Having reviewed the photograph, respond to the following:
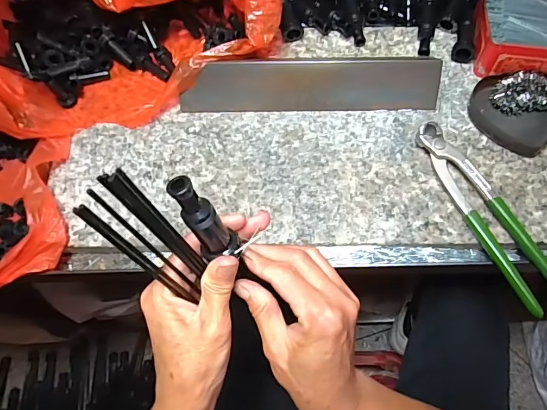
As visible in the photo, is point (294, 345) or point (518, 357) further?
point (518, 357)

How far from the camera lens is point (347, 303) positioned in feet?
0.867

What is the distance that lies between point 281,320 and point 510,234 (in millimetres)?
234

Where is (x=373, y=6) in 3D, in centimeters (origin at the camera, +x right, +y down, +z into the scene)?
(11.6, -22.7, 46.2)

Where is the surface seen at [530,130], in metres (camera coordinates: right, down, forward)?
(0.261, -0.076, 0.388)

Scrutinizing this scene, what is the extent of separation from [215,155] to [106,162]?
0.362 feet

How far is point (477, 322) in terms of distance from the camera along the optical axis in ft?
1.590

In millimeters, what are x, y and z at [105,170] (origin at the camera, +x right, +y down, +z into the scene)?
(-166, -34, 436)

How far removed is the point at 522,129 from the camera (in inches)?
15.34

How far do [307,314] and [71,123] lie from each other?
0.344 m

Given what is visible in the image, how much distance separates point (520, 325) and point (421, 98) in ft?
2.935

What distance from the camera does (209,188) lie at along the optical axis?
41.6 centimetres

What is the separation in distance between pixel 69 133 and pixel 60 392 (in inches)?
34.60

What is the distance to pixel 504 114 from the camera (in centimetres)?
40.3

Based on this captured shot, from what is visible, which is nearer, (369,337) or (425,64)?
(425,64)

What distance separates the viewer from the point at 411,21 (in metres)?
0.459

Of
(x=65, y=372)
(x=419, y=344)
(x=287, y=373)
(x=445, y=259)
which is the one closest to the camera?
(x=287, y=373)

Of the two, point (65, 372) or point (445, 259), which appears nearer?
point (445, 259)

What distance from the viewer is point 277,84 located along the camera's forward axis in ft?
1.395

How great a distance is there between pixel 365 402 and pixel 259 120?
289 mm

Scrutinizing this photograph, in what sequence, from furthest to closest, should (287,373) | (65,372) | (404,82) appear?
(65,372) → (404,82) → (287,373)

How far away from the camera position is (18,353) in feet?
3.723

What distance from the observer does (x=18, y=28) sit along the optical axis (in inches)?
18.06
